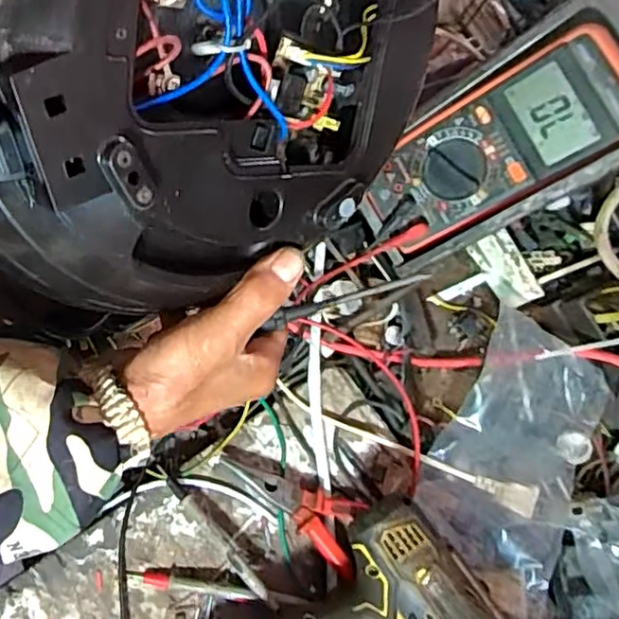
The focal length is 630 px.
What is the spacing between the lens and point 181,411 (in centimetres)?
32.9

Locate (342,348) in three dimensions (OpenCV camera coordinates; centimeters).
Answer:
(1.6, 3.0, 51.5)

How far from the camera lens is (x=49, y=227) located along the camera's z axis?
25.2 cm

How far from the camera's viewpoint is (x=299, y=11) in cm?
33.5

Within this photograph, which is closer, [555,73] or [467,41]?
[555,73]

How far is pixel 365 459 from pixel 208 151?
305 millimetres

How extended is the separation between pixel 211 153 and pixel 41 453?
168mm

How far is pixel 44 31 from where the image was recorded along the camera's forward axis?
20.3 cm

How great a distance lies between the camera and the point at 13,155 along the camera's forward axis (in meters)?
0.21

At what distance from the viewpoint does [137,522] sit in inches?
17.72

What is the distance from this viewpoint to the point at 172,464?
483 millimetres

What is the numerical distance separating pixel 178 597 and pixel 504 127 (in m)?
0.41

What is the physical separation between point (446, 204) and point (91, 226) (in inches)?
12.61

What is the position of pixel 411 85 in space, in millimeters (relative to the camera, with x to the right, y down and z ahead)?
(46, -116, 345)

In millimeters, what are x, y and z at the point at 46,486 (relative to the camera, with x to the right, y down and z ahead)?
(-134, 89, 297)

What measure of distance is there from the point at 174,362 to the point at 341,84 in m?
0.17

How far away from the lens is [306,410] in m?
0.50

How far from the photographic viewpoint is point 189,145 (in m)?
0.26

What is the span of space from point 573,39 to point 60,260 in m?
0.36
